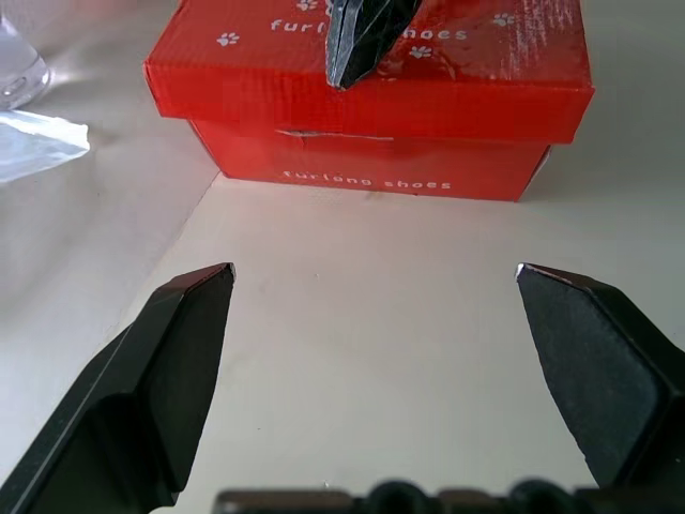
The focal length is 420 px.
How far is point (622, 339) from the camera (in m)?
0.066
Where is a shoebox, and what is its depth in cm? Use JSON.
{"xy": [484, 85], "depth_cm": 16.9}
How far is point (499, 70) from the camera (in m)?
0.171
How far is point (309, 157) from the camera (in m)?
0.232
